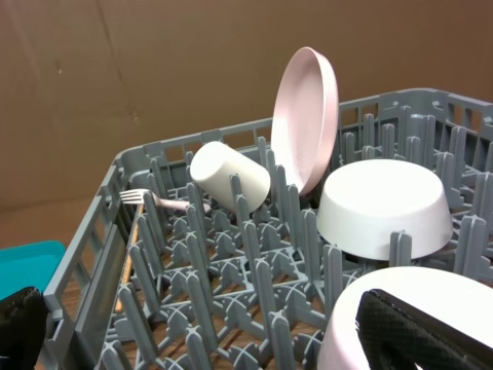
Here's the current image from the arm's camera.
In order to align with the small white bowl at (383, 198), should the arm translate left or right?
right
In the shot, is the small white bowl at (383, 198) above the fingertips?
yes
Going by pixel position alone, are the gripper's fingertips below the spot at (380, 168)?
yes
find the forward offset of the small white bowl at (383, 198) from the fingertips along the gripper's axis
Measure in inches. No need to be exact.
roughly 7in
